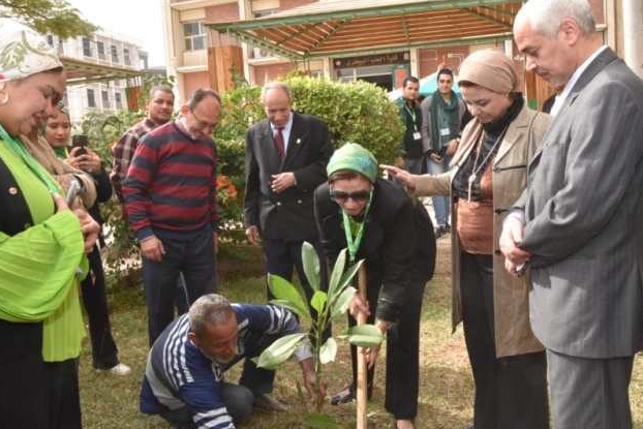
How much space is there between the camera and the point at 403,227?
2.95m

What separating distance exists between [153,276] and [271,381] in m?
1.09

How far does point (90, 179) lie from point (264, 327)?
1.31m

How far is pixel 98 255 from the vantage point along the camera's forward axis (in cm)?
418

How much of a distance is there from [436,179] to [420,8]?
566cm

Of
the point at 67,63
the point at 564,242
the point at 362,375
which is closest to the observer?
the point at 564,242

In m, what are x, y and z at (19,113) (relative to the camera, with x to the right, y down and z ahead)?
(-0.91, -0.31, 1.85)

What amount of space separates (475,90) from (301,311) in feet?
3.97

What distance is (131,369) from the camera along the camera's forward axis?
4.29m

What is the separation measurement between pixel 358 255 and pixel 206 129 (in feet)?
4.95

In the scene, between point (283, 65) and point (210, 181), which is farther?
point (283, 65)

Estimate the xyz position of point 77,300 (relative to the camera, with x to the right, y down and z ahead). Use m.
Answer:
(-0.85, 0.30, 2.13)

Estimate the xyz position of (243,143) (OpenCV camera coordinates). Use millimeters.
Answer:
(-766, -703, 5961)

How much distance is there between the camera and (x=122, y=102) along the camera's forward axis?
6256cm

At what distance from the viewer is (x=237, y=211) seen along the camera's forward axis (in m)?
5.82

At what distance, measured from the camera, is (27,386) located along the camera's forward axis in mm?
1832

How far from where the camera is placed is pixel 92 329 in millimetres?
4187

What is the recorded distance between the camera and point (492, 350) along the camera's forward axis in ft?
9.80

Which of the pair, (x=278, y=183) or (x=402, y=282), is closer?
(x=402, y=282)

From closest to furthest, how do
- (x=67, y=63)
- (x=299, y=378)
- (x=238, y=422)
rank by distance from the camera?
1. (x=238, y=422)
2. (x=299, y=378)
3. (x=67, y=63)

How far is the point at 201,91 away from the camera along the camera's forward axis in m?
3.98

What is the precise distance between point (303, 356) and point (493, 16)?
8376 mm
